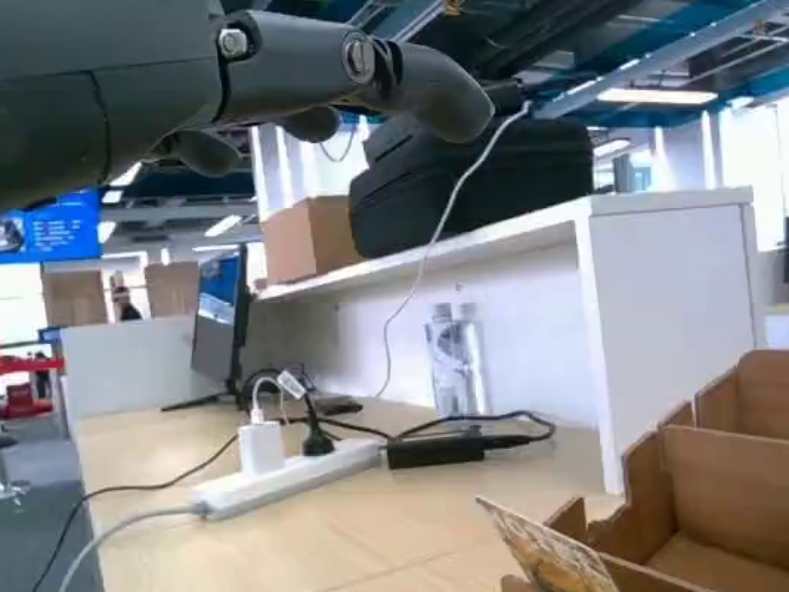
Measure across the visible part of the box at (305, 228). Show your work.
True span ≈ 11.5 cm
Edges: (299, 203), (316, 275)
Span in pixels = √((316 − 299)² + (275 − 203)²) = 74 px
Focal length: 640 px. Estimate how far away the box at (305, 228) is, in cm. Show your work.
Depth = focal length × true span / span in pixels = 640 × 11.5 / 74 = 99.5 cm
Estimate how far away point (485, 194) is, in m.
0.627
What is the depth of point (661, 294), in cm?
52.7
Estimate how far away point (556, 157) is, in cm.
63.4
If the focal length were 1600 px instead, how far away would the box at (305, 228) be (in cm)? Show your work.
Depth = focal length × true span / span in pixels = 1600 × 11.5 / 74 = 248.6 cm
